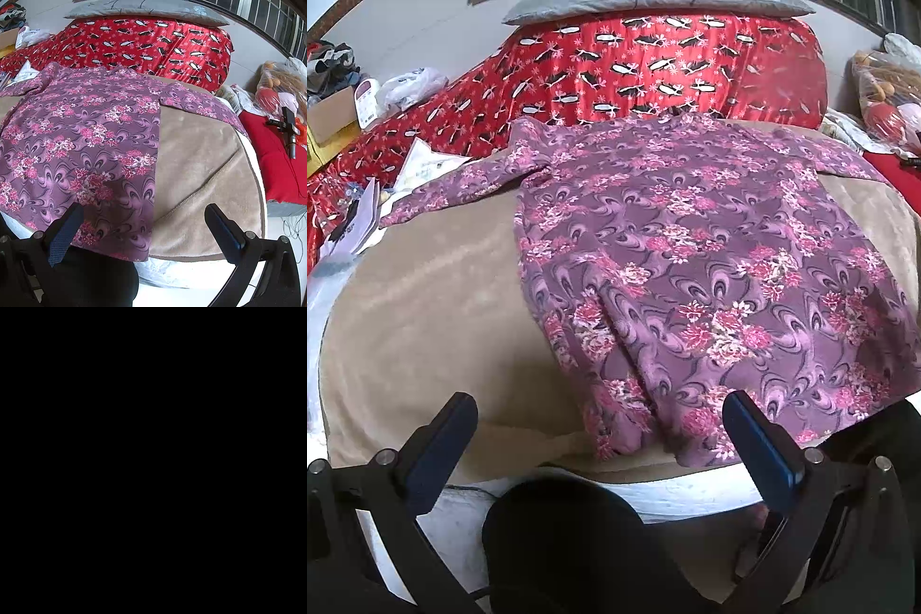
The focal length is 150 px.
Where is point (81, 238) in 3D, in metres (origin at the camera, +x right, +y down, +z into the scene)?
(-0.098, 0.116, 0.157)

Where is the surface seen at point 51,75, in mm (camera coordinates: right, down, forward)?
(-362, -296, 375)

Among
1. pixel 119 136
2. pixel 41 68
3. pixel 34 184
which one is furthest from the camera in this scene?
pixel 41 68

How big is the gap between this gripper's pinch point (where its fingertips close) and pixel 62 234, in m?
0.078

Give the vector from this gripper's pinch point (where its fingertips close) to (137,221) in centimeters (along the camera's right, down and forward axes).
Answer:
(-1.2, 4.6, 4.9)

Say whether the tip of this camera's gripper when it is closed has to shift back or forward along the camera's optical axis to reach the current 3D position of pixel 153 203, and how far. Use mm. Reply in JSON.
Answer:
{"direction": "forward", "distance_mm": 64}

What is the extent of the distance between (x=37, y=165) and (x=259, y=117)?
0.813 meters

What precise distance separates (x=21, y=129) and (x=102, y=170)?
0.755 feet

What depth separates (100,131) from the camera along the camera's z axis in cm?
25.5

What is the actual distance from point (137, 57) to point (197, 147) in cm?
47.4

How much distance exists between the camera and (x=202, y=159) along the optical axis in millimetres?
261

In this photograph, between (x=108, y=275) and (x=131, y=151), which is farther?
(x=131, y=151)

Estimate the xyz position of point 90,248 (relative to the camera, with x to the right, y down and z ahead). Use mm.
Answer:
(-83, 127, 152)

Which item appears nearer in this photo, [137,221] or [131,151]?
[137,221]

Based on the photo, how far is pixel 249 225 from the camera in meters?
0.186

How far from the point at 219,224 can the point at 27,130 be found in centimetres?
35.9

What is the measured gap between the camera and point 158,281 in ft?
0.617

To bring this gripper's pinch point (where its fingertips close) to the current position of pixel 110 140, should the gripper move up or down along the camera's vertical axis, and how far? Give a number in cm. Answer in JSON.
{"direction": "up", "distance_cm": 6.8}

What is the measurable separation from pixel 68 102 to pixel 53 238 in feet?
1.115

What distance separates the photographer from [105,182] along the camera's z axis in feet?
0.656

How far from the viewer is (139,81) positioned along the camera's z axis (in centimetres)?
44.8

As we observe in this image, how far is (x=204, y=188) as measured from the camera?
219mm

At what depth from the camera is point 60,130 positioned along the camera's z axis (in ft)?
0.779

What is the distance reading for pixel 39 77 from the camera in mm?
324

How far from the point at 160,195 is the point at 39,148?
228 millimetres

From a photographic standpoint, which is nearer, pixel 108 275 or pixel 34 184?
pixel 108 275

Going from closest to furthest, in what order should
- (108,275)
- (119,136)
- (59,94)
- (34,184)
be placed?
(108,275), (34,184), (119,136), (59,94)
